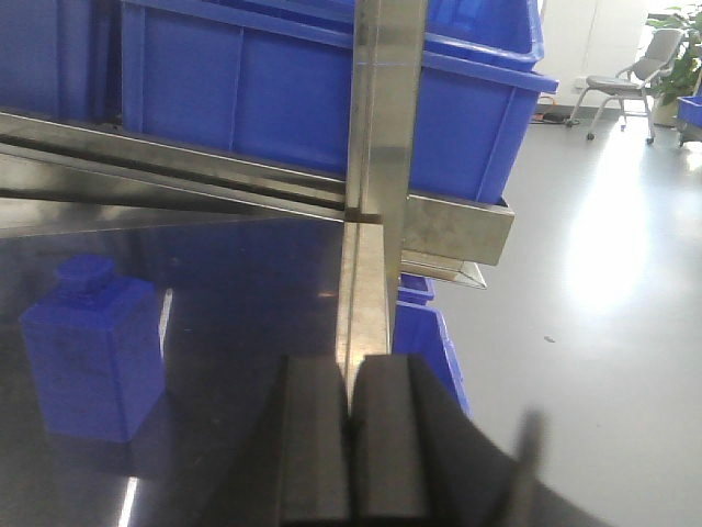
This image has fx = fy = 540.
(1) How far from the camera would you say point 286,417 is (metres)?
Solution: 0.093m
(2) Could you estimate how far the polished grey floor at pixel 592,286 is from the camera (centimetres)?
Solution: 201.8cm
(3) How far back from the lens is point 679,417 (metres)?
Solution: 1.404m
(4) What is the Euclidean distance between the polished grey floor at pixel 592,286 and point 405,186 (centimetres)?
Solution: 170.5cm
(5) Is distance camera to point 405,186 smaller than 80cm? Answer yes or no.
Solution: Yes
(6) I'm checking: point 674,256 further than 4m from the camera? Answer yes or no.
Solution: No
